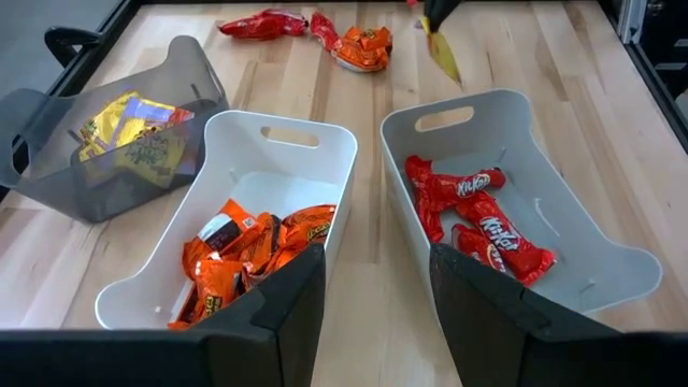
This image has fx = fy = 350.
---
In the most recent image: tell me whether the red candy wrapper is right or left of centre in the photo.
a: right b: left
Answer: a
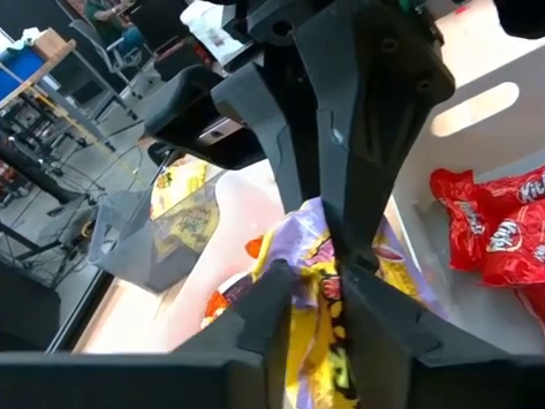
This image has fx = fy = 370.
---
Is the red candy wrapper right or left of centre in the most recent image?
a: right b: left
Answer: a
